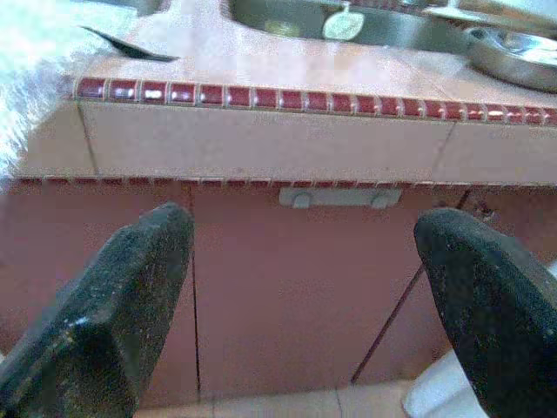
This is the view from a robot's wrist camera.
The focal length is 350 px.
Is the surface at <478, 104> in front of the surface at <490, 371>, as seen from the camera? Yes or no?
no

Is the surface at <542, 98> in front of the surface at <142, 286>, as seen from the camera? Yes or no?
no

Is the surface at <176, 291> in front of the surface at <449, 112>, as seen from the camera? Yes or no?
yes

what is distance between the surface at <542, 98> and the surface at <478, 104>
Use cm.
9.3

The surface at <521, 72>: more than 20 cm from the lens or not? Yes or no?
yes

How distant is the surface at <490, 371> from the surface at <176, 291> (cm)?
7.0

